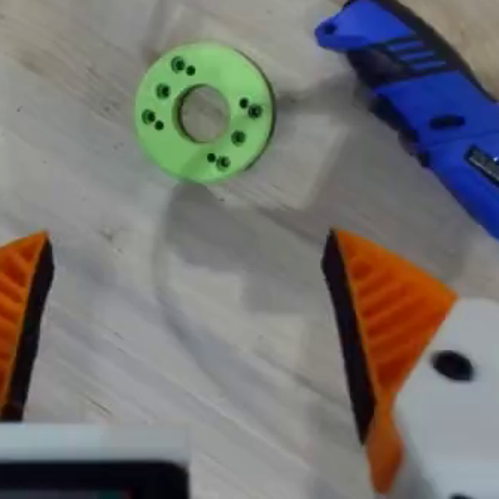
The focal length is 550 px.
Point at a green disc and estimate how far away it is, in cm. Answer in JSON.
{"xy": [203, 64], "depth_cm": 34.3}
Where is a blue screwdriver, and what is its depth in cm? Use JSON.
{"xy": [458, 127], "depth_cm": 30.4}
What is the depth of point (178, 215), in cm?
38.7
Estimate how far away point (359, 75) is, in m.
0.326
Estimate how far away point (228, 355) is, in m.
0.401
